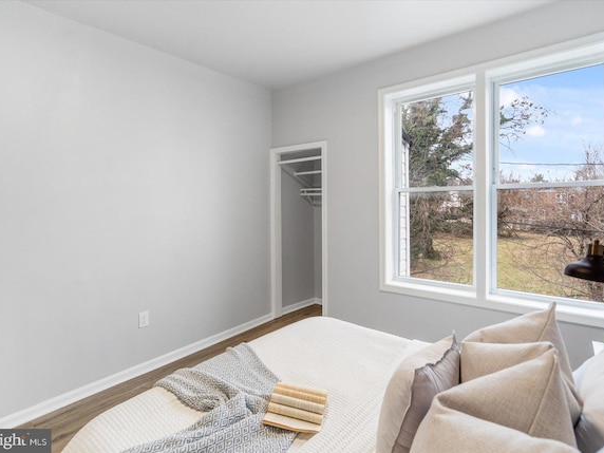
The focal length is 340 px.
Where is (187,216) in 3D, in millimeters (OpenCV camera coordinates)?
(-1044, -87, 3160)

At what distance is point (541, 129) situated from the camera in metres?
2.42

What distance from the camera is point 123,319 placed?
9.02 ft

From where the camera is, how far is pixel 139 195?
2.83 meters

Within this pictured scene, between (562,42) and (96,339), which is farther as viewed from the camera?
(96,339)

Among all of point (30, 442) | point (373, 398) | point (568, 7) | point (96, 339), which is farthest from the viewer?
point (96, 339)

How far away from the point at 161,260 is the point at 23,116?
1.35m

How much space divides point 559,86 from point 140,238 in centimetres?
336

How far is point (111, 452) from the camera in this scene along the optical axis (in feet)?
3.64

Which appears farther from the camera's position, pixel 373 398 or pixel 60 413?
pixel 60 413

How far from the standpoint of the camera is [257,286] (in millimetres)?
3831

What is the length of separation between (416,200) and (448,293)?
864 mm

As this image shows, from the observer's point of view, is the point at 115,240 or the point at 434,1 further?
the point at 115,240

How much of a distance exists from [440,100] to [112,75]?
2.66 m

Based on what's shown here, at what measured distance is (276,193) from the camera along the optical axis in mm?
3949

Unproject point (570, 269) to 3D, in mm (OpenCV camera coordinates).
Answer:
(1088, 175, 1330)

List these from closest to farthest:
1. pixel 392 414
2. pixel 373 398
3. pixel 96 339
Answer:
pixel 392 414 < pixel 373 398 < pixel 96 339

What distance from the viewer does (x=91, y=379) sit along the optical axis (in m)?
2.57

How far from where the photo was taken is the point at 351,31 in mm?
2571

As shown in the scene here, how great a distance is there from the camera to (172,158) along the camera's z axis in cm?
304

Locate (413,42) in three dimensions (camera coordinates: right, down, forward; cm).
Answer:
(92, -151, 275)

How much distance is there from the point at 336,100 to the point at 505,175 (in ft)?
5.57

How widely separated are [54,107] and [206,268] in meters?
1.72
